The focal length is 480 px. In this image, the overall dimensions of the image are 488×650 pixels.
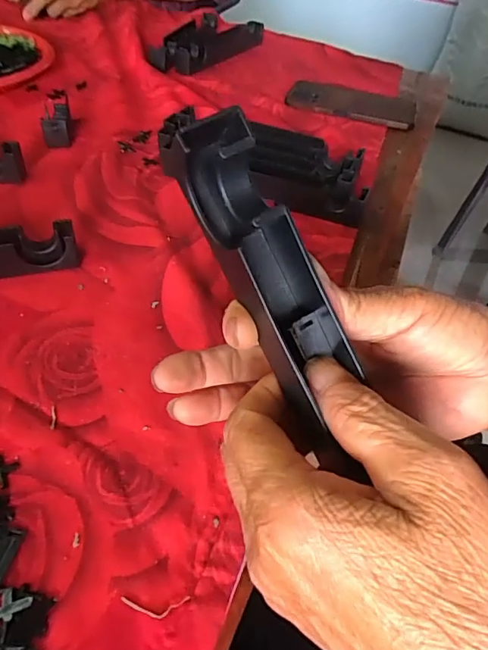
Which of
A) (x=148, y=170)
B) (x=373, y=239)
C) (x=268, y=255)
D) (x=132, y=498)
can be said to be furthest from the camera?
(x=148, y=170)

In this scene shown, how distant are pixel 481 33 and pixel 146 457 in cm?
171.5

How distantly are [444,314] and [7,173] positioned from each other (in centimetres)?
40.8

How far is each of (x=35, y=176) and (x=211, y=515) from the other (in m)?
0.363

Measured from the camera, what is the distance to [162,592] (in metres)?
0.223

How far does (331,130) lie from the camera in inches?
21.95

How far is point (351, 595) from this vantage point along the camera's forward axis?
0.131 meters

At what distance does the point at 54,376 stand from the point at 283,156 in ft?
0.958

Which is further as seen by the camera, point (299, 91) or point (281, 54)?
point (281, 54)

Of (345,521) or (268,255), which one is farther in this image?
(268,255)

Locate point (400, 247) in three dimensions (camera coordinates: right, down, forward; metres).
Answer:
(0.145, -0.072, 0.446)

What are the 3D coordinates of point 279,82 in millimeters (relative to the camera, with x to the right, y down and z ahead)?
(49, -337, 668)

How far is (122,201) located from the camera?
0.433 m

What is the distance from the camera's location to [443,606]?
0.401 feet

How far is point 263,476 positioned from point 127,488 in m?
0.131

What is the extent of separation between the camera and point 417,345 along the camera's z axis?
0.199 meters

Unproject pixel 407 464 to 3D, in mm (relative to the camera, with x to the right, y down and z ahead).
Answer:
(49, 42, 144)

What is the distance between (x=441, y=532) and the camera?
129 millimetres

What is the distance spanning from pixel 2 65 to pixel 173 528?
56.9 centimetres

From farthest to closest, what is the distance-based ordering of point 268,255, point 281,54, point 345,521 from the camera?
1. point 281,54
2. point 268,255
3. point 345,521

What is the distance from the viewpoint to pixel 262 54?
0.714m

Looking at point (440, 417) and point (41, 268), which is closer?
point (440, 417)

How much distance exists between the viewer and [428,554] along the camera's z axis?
0.417 ft
